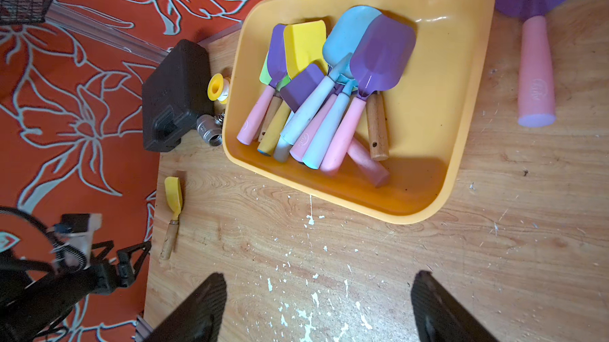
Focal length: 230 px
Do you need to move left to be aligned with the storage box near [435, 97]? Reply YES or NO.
NO
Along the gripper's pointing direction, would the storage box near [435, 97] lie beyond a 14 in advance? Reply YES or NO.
NO
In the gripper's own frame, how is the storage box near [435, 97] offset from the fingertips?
5.4 in right, 0.9 in up, 8.5 in forward
